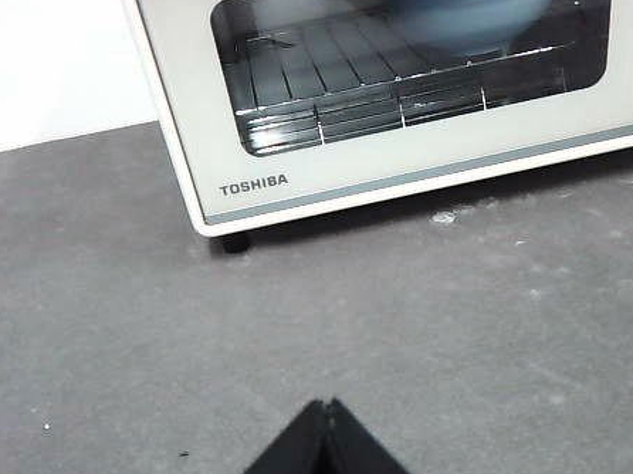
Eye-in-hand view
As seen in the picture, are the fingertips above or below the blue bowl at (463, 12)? Below
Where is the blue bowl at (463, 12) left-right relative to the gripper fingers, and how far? Right by 7.8 cm
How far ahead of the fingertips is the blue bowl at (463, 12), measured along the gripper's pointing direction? About 27.8 cm
